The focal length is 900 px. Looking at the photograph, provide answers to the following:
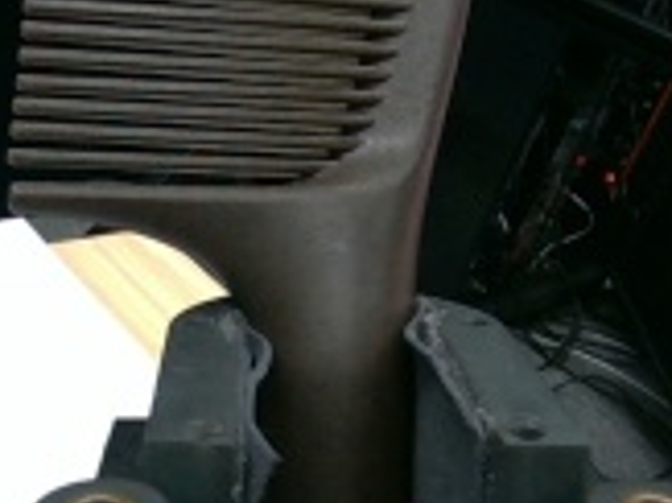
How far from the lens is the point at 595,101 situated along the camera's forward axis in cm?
175.1

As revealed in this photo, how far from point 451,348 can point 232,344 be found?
22mm

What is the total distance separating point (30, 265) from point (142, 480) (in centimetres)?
41.3

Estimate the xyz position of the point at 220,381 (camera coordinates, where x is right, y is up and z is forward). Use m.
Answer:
(-0.011, -0.012, 0.080)

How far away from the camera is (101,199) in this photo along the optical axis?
0.301 ft

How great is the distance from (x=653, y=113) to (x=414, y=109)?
179.1cm

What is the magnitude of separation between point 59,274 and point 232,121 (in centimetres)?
38.9

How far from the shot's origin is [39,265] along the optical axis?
0.460 meters

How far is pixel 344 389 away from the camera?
0.092 metres

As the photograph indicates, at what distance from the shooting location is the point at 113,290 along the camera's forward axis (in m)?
0.463

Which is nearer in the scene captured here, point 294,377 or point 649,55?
point 294,377

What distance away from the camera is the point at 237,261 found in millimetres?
92

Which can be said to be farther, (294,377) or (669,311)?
(669,311)

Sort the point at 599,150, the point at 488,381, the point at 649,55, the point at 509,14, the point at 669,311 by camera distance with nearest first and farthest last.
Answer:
the point at 488,381 < the point at 649,55 < the point at 509,14 < the point at 669,311 < the point at 599,150

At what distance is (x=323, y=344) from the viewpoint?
92mm

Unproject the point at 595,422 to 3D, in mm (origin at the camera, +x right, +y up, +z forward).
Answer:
(456, -306, 1617)

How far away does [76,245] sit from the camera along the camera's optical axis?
49.6 cm

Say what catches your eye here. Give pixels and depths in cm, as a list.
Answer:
- comb (290, 138): 9.5 cm
